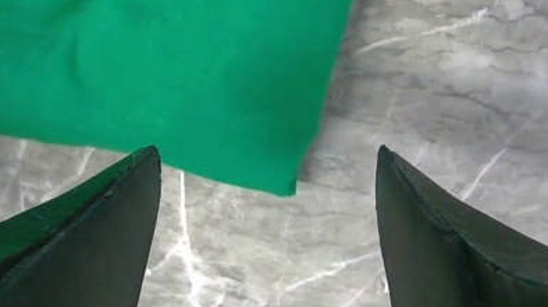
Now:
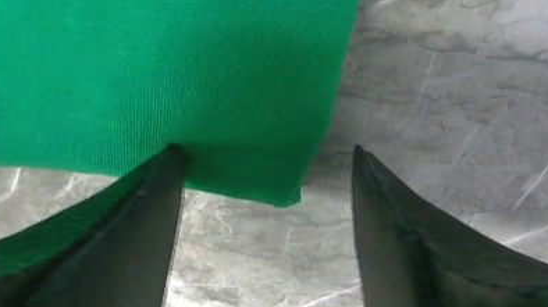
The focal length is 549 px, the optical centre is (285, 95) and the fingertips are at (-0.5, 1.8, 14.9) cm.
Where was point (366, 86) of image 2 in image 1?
[348, 109]
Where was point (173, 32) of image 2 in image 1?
[214, 57]
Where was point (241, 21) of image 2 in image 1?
[259, 54]
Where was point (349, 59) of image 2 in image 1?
[338, 88]
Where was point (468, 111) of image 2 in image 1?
[420, 132]
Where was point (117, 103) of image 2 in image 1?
[169, 103]
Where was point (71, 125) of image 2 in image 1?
[134, 118]
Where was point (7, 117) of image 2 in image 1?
[93, 107]
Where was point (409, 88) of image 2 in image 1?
[379, 112]
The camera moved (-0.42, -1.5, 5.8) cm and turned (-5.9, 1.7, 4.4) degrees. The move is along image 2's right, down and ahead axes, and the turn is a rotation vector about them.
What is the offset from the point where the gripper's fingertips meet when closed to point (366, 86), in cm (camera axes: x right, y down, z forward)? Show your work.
In image 1: (348, 109)
Lens distortion: small
With the camera's turn undone = (348, 109) rotated by (5.9, -1.7, -4.4) degrees = (330, 48)
Disparity in y = 48 - 86 = -38 px
Pixels from centre = 48 - 95 = -47 px
Depth = (focal length * move down - pixels from centre * move ahead) / disparity = (549 * (-1.5) - (-47) * 5.8) / (-38) = (-823.5 - (-272.6)) / (-38) = -550.9 / (-38) = 14.5 cm
Right of the camera = (x - centre x) * depth / focal length = (366 - 285) * 14.5 / 549 = 2.1 cm
Down from the camera = (y - centre y) * depth / focal length = (86 - 95) * 14.5 / 549 = -0.2 cm
Offset = (right, down, depth) - fingertips = (2.1, -0.2, 14.5) - (-0.5, 1.8, 14.9) = (2.6, -2.0, -0.4) cm
Is that point where the fingertips would close? maybe
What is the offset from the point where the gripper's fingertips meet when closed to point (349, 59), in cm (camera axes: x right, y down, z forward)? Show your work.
In image 1: (338, 88)
Lens distortion: small
With the camera's turn undone = (338, 88) rotated by (5.9, -1.7, -4.4) degrees = (319, 28)
Disparity in y = 28 - 59 = -31 px
Pixels from centre = 28 - 95 = -67 px
Depth = (focal length * move down - pixels from centre * move ahead) / disparity = (549 * (-1.5) - (-67) * 5.8) / (-31) = (-823.5 - (-388.6)) / (-31) = -434.9 / (-31) = 14.0 cm
Right of the camera = (x - centre x) * depth / focal length = (349 - 285) * 14.0 / 549 = 1.6 cm
Down from the camera = (y - centre y) * depth / focal length = (59 - 95) * 14.0 / 549 = -0.9 cm
Offset = (right, down, depth) - fingertips = (1.6, -0.9, 14.0) - (-0.5, 1.8, 14.9) = (2.1, -2.7, -0.9) cm
Is that point where the fingertips would close? no
